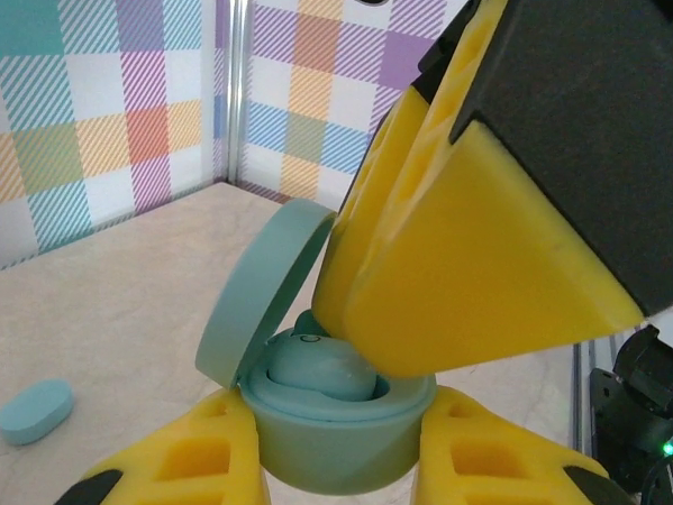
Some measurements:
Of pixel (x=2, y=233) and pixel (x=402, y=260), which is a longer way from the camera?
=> pixel (x=2, y=233)
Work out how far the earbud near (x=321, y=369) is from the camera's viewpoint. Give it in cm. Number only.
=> 8.0
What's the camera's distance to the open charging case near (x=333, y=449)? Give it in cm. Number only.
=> 7.2
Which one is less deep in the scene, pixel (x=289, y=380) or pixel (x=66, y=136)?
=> pixel (x=289, y=380)
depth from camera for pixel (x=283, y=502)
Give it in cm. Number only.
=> 37.2
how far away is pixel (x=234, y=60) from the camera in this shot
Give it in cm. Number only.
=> 85.8
